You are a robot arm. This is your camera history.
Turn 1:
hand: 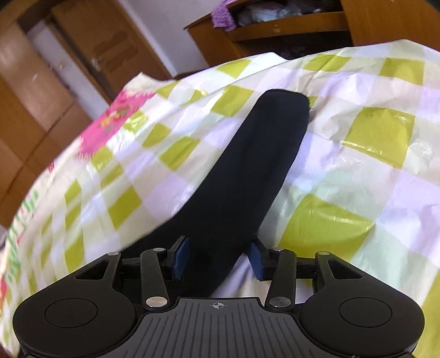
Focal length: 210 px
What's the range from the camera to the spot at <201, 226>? 15.0 centimeters.
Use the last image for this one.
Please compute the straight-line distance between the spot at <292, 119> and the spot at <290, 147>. 3.3 centimeters.
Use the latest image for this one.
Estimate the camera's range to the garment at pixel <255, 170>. 16.1 centimeters.
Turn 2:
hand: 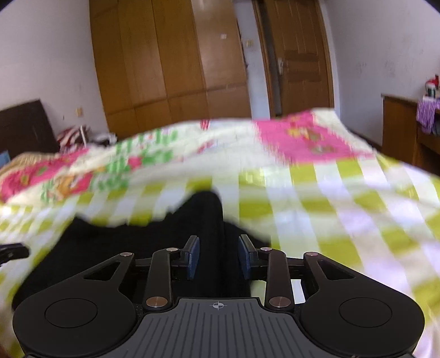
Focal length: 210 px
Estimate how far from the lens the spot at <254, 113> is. 249.0 centimeters.
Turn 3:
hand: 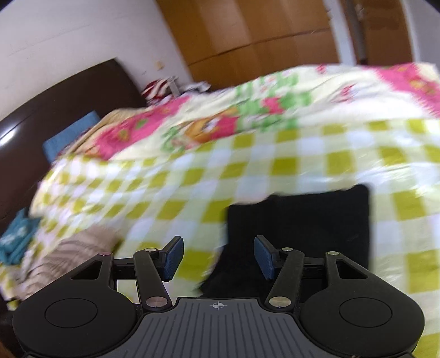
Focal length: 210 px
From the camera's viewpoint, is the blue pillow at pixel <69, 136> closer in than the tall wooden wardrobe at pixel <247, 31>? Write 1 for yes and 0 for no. 1
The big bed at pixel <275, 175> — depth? 39.9 centimeters.
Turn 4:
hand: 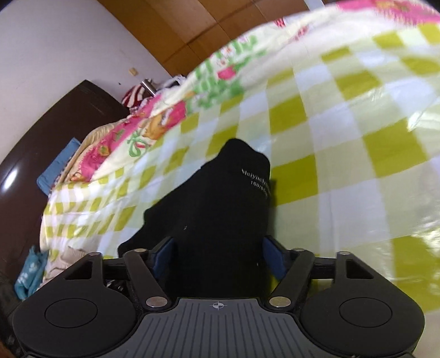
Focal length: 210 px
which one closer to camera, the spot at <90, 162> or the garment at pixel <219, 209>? The garment at pixel <219, 209>.
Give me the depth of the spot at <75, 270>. 6.4 centimeters.
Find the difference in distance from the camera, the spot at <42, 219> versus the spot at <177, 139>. 31.4 centimeters.
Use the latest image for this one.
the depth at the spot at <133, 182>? 48.6 centimeters.
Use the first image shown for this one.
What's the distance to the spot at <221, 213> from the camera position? 14.9 centimeters.
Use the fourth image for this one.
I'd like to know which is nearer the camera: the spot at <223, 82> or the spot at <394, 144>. The spot at <394, 144>.
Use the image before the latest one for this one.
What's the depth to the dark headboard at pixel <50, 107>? 84.4 centimeters.
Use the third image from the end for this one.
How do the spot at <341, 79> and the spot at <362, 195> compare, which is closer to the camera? The spot at <362, 195>.
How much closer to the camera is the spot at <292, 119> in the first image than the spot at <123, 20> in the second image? 148.4 centimeters.
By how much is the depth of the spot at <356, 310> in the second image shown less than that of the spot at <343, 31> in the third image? 163.3 centimeters.
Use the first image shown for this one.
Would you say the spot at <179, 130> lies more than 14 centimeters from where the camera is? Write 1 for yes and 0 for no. 1
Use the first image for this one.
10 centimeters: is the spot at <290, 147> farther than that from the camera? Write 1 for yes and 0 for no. 1
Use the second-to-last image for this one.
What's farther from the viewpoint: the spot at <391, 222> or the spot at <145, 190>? The spot at <145, 190>.
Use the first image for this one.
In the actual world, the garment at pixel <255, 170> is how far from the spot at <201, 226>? 6.0 centimeters.
